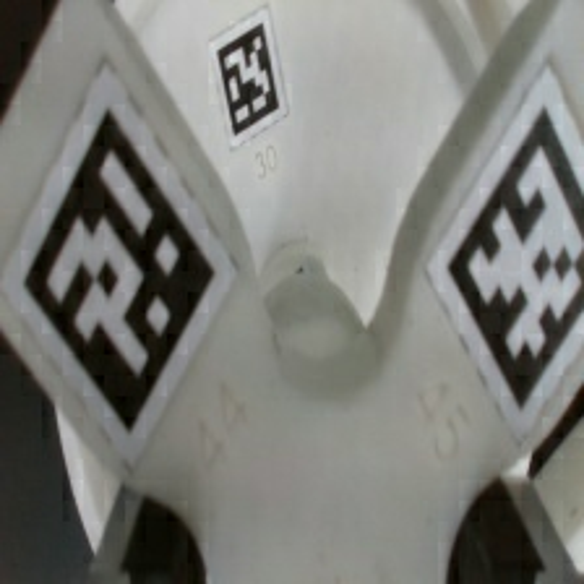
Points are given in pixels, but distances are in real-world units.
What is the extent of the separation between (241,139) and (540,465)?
161mm

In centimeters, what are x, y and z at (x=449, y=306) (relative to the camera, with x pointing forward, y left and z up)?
(6.5, -2.4, -0.2)

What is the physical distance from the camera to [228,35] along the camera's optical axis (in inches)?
6.84

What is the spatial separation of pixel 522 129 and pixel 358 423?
0.035 m

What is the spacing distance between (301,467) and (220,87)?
0.127 m

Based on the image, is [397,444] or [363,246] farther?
[363,246]

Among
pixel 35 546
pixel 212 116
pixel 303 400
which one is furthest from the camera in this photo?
pixel 35 546

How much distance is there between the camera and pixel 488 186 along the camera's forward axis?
62 mm

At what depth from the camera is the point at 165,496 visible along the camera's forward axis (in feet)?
0.226

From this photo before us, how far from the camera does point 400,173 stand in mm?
180

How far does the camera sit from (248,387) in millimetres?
66

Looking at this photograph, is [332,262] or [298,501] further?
[332,262]

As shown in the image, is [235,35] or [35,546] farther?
[35,546]

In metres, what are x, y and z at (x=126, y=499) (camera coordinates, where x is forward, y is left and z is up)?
(0.071, 0.029, -0.021)

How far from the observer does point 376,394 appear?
67 millimetres

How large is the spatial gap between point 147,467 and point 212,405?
12mm

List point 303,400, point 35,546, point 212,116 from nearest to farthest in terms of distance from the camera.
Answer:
1. point 303,400
2. point 212,116
3. point 35,546

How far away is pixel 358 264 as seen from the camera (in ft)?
0.594

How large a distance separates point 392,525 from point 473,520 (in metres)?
0.014

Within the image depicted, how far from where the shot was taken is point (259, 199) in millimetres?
176

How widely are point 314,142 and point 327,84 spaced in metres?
0.015

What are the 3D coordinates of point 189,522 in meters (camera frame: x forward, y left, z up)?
(0.070, 0.018, -0.022)

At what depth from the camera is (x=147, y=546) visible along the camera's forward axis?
0.067 meters
